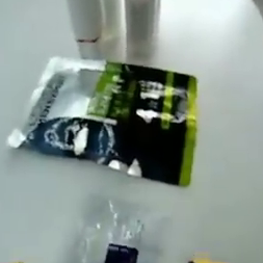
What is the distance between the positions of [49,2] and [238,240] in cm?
43.1

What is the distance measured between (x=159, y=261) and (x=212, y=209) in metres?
0.06

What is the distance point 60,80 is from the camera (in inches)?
8.33

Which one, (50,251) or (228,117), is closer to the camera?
(50,251)

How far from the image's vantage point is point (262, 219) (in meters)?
0.15

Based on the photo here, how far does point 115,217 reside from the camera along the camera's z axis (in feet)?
0.48

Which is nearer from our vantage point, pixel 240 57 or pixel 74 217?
pixel 74 217

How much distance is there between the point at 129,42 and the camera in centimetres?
21.8

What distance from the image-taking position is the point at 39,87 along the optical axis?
8.24 inches

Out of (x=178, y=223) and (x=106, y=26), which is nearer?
(x=178, y=223)

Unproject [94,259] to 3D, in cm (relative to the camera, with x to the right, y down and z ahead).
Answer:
(-2.4, 8.6, 13.1)

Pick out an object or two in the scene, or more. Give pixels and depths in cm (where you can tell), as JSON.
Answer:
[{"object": "green-and-black pouch", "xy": [110, 115], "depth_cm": 18.7}, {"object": "clear sachet", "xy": [118, 247]}]

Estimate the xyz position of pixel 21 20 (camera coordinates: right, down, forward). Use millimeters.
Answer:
(-169, -193, 298)

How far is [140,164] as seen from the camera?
168 millimetres

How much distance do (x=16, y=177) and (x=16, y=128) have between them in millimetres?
49

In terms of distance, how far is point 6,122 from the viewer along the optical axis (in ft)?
0.62

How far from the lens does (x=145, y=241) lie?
0.14 metres

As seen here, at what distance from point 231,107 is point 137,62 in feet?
0.35
